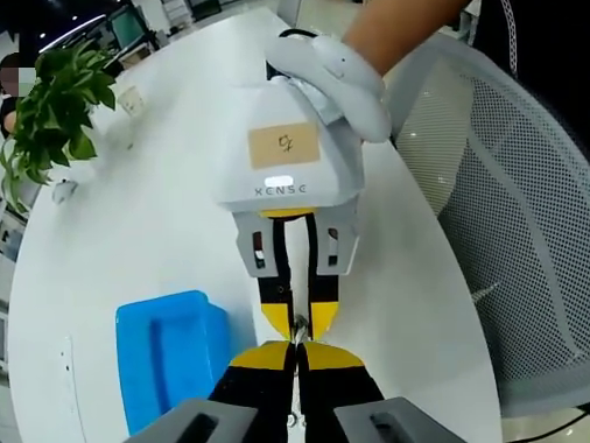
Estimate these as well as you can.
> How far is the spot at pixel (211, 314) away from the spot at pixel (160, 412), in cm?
15.0 cm.
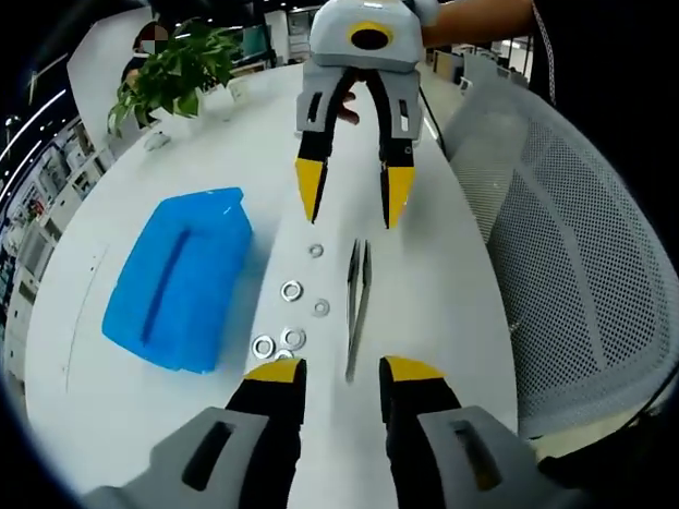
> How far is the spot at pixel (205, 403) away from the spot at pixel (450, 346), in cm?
20.0 cm.
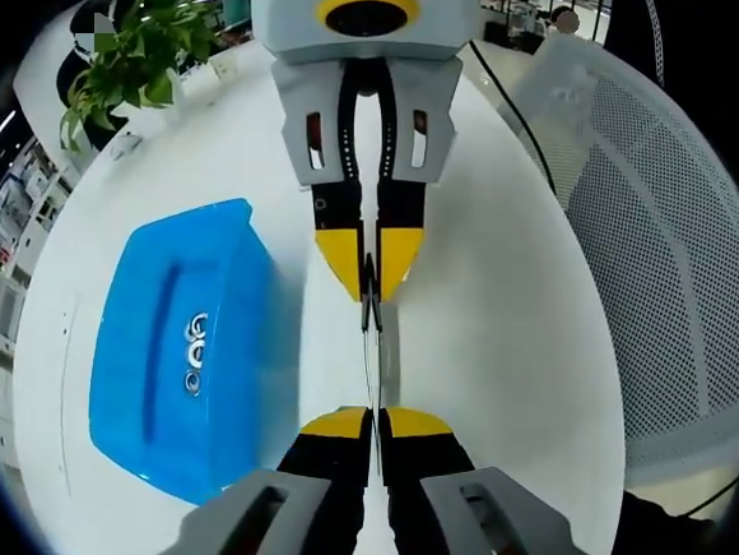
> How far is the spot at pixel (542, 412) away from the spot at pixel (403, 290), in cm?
11.7 cm.
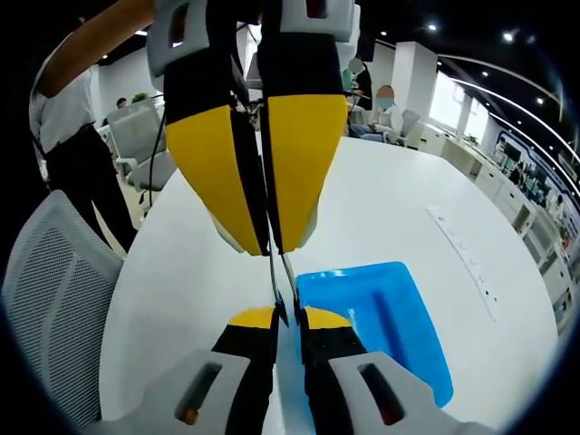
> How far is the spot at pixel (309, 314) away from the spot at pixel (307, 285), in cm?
7.0 cm.
